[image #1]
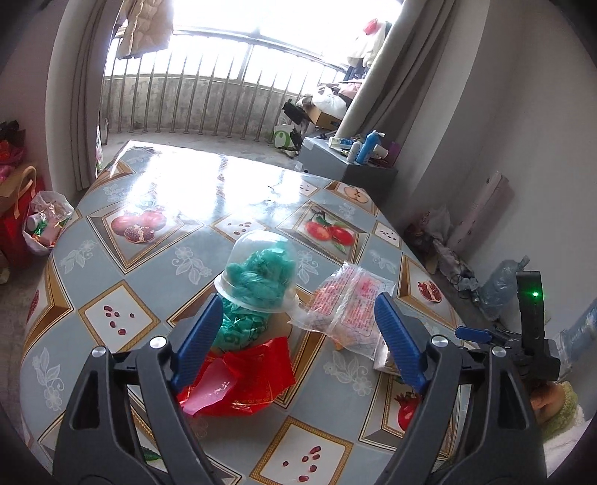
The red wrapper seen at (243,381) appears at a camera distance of 14 centimeters.
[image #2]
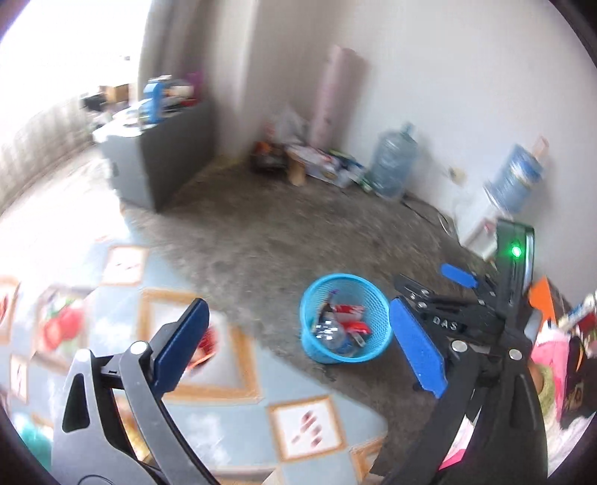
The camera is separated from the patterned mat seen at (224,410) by 16 centimeters.
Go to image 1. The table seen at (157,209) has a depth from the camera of 29 centimeters.
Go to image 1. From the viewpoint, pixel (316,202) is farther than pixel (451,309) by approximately 13 centimeters.
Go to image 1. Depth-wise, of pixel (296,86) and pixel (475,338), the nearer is pixel (475,338).
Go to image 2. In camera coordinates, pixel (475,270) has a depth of 106 centimeters.
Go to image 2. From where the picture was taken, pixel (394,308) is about 11 centimeters away.
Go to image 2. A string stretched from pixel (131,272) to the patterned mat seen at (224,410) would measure 20 centimeters.
